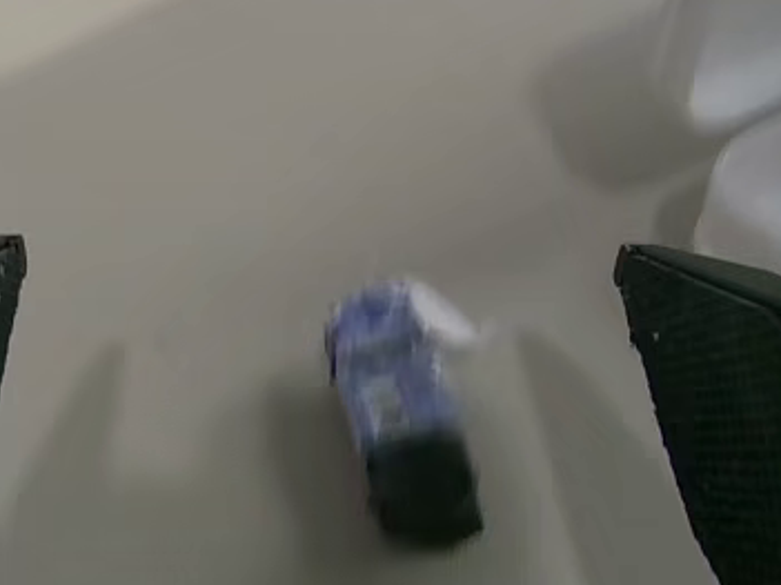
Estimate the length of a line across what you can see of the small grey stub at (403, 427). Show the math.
True size ~ 3.8 cm
Edges: (400, 281), (406, 541)
Size in the image = sqrt((406 - 400)**2 + (541 - 281)**2) = 260 px
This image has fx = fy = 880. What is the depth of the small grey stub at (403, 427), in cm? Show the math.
Depth = focal length * true size / size in the image = 880 * 3.8 / 260 = 12.9 cm
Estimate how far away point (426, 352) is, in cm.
12.6
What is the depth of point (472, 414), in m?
0.135
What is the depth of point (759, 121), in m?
0.160
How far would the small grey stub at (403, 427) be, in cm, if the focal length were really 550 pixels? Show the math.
Depth = focal length * true size / size in the image = 550 * 3.8 / 260 = 8.0 cm
